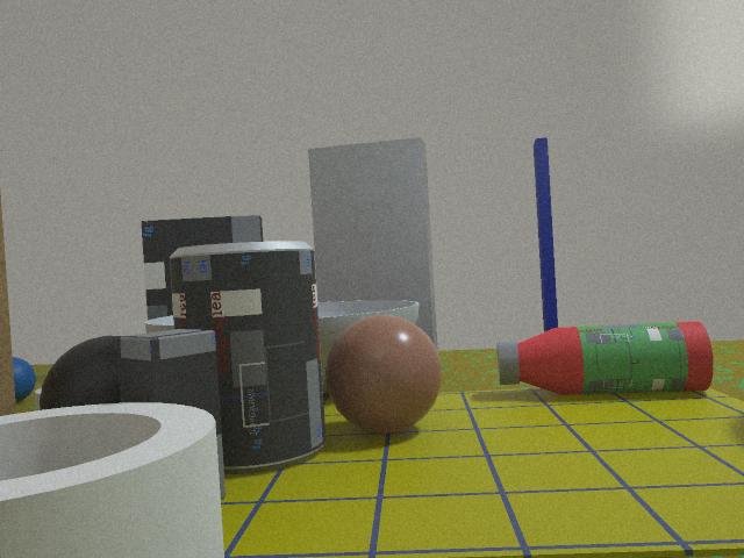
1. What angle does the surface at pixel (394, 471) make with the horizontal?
0 degrees.
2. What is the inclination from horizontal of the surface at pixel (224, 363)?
90 degrees.
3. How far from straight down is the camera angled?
89 degrees.
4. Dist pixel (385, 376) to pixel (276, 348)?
0.062 metres.
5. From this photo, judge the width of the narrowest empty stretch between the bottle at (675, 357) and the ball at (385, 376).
0.067 metres.
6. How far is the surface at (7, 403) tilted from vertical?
0 degrees.
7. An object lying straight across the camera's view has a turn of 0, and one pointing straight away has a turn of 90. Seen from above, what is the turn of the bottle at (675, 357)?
9 degrees.
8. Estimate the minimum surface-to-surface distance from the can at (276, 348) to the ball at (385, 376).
0.006 metres.
